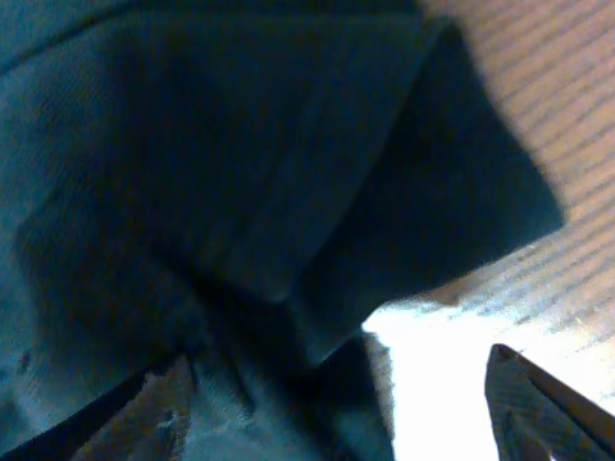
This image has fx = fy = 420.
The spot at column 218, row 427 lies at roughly 12 cm from the camera.
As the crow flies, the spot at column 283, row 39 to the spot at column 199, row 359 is 9 cm.
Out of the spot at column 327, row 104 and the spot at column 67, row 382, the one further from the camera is the spot at column 67, row 382.
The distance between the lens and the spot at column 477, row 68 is 10 cm.
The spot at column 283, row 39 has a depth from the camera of 10 cm.
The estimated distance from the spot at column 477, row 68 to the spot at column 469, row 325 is 7 cm.
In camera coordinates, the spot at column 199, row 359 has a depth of 12 cm.
